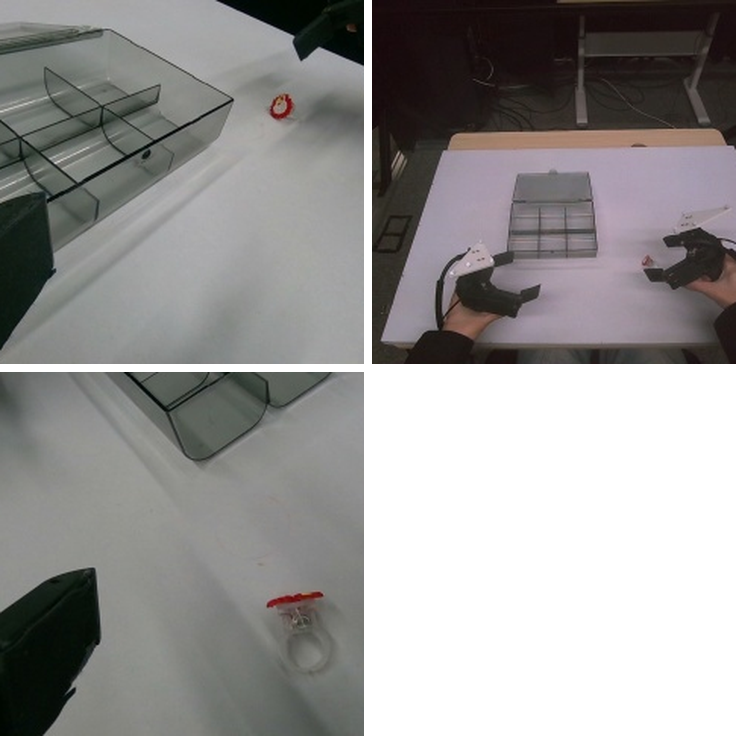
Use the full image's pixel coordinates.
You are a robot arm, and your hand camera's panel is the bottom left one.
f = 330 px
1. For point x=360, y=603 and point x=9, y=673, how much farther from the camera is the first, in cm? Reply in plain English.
7.8 cm farther.
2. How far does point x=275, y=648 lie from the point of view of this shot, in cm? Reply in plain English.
14.1 cm from the camera.
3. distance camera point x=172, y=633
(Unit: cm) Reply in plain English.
Its depth is about 15.9 cm.
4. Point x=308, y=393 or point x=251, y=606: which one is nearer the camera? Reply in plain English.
Should be point x=251, y=606.
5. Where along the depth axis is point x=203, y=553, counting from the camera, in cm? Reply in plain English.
Roughly 17.3 cm from the viewpoint.
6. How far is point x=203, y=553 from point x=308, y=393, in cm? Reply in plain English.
The distance is about 12.7 cm.
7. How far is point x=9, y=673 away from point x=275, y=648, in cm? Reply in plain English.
About 11.0 cm.
